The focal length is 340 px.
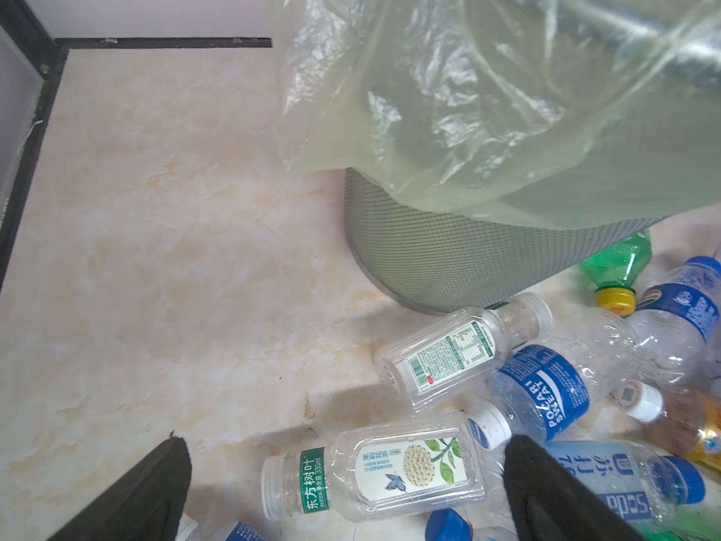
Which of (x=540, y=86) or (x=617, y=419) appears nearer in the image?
(x=540, y=86)

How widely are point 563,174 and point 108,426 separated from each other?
1.182 feet

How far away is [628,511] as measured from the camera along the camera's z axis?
0.831ft

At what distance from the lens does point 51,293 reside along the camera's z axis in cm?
30.8

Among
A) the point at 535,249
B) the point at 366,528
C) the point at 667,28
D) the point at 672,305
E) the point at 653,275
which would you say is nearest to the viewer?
the point at 667,28

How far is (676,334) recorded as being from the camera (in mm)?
311

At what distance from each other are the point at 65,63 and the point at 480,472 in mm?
640

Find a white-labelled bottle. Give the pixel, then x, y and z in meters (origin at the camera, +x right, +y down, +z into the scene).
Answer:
(377, 475), at (0.011, 0.136, 0.239)

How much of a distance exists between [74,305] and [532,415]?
1.371ft

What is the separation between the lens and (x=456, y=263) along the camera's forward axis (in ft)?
0.790

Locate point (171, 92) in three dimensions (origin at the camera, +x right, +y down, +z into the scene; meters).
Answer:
(-0.243, -0.213, 0.415)

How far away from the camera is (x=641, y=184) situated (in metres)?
0.117

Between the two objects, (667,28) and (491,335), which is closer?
(667,28)

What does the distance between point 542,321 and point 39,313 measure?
0.468 m

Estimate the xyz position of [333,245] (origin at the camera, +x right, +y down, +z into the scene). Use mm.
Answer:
(-29, -26, 365)

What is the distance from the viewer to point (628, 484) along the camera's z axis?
260 mm

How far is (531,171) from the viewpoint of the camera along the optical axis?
0.351 ft

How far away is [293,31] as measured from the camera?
0.110 metres
